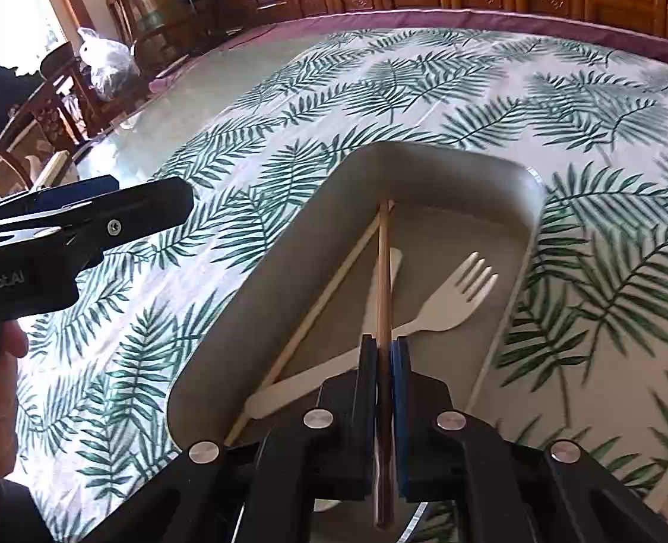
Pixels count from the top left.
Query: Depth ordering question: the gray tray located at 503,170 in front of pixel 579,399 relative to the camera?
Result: nope
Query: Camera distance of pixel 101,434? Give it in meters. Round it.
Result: 0.21
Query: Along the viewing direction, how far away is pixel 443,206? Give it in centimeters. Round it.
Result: 23
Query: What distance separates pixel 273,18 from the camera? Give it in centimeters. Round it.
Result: 136
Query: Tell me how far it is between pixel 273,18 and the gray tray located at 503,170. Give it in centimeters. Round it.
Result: 165
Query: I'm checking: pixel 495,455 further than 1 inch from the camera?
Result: yep
